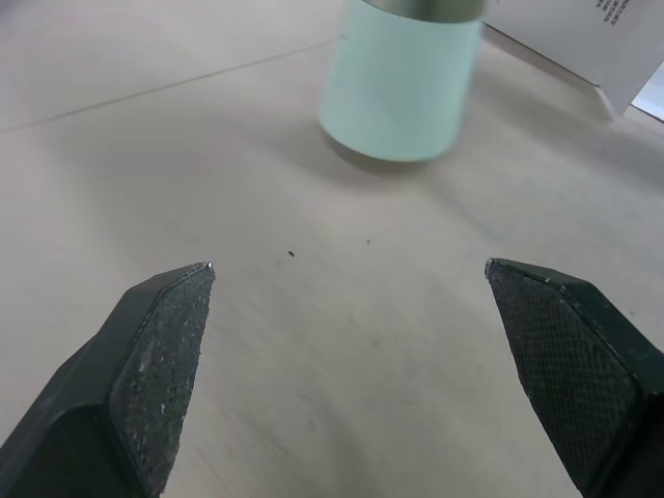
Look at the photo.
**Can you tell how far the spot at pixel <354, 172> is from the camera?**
23.7 cm

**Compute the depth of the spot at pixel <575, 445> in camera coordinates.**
7.0 cm

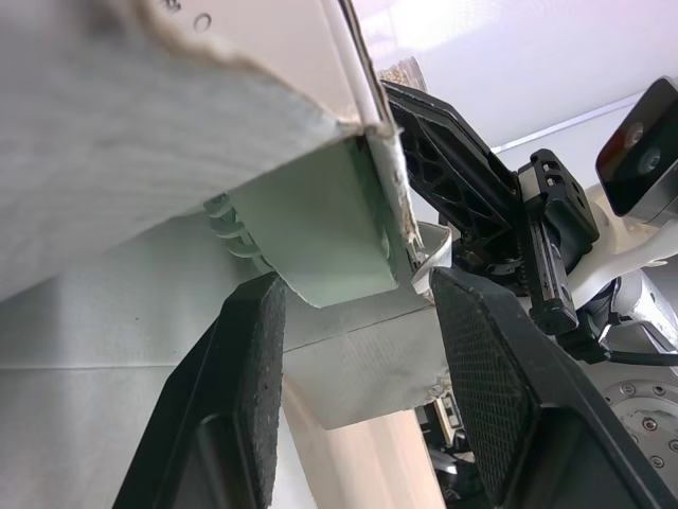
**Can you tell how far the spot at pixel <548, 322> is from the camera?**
13.3 cm

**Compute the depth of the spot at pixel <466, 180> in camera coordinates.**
15.1 cm

